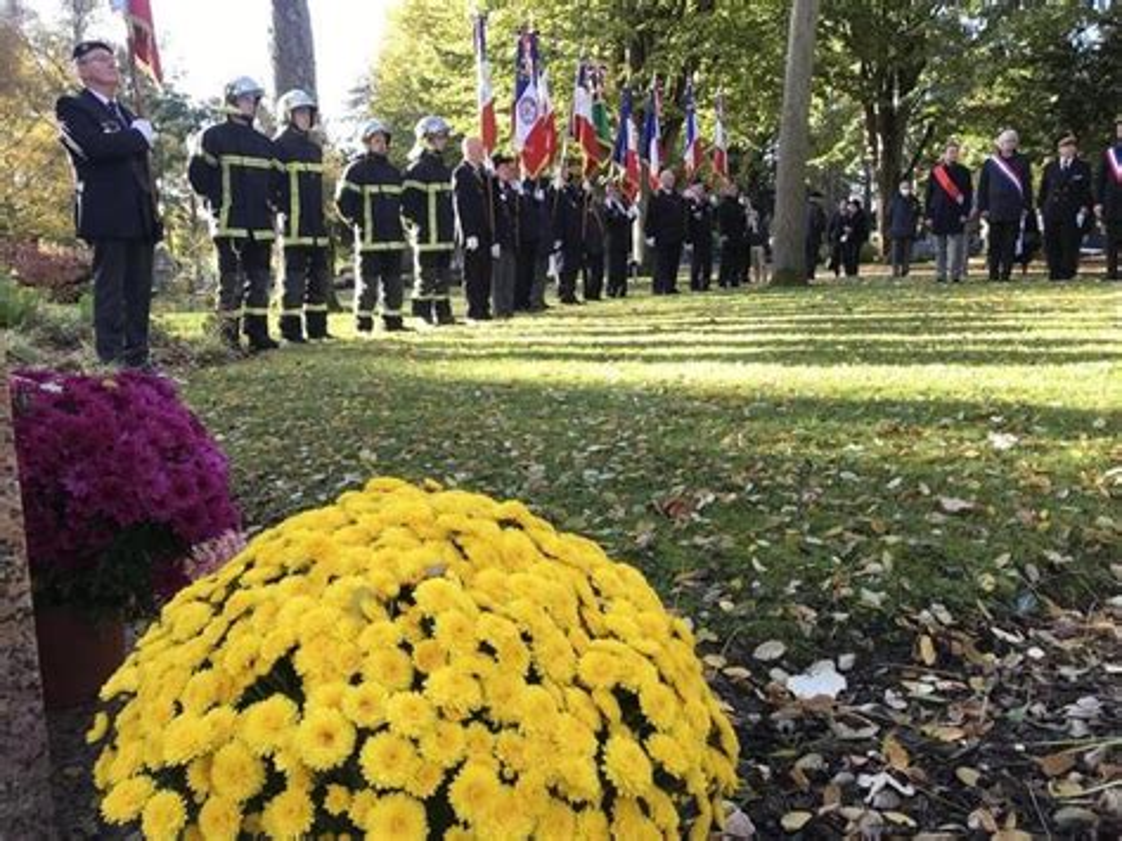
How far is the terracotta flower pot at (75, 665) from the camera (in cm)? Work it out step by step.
Edge pixels: (70, 606), (70, 709)
Actual size ≈ 30.8 cm
Apparent size = 709 − 606 = 103 px
Focal length ≈ 1110 px
Distance = focal length × actual size ÷ apparent size = 1110 × 30.8 ÷ 103 = 331.9 cm
